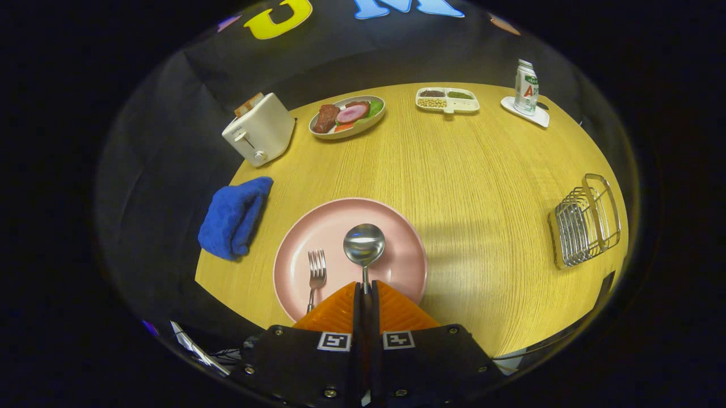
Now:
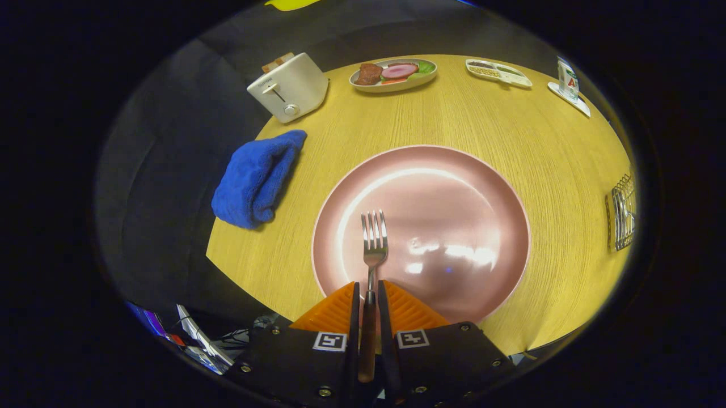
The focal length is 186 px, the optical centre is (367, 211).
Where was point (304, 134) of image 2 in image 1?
[270, 180]
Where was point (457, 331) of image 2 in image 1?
on the gripper
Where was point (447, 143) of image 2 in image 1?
[377, 190]
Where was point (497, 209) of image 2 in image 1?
[407, 245]
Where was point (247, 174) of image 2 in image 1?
[226, 217]
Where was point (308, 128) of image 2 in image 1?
[274, 175]
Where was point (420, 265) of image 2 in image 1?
hidden
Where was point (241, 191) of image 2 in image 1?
[223, 231]
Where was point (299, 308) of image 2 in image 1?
[272, 322]
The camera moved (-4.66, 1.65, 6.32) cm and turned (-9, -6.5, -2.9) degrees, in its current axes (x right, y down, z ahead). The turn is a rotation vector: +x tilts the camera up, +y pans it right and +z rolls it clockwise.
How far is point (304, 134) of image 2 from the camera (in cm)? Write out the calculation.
In image 1: (270, 180)
Lens distortion: too large to triangulate
Depth by eye: about 28.0 cm
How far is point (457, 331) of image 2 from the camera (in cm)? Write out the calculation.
In image 1: it moves with the camera, so can't triangulate
Depth by eye: about 6.1 cm
